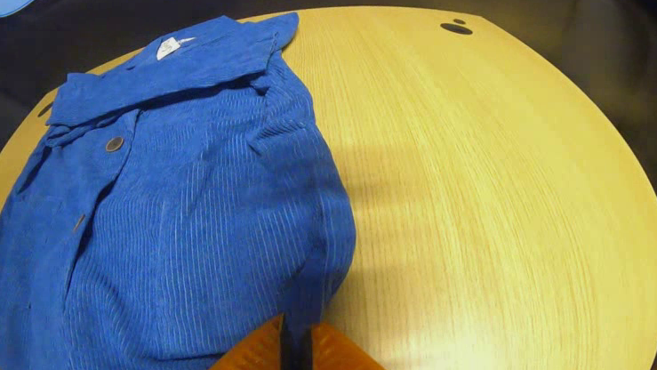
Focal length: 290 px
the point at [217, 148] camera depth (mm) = 198
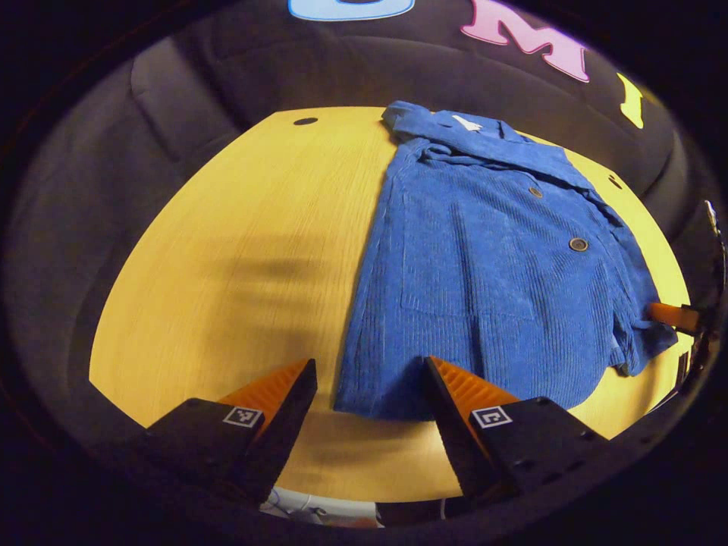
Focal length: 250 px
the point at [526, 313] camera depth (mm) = 151
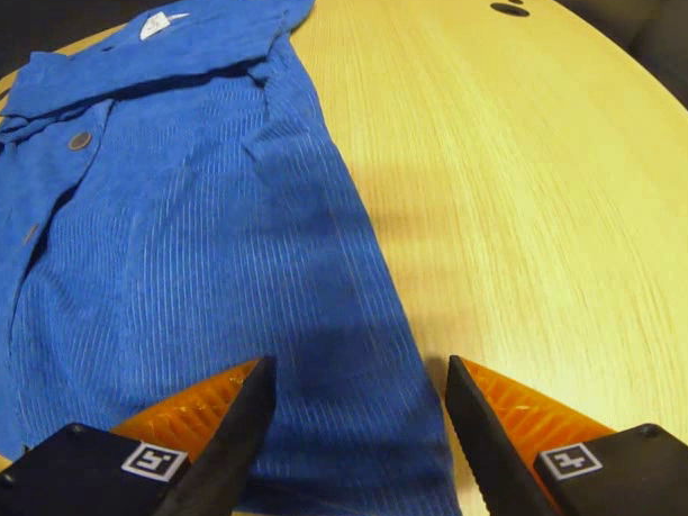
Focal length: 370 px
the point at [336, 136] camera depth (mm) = 208
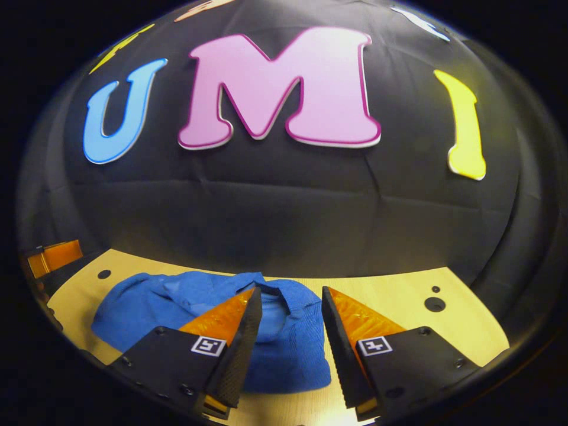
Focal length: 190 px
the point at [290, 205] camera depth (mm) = 335
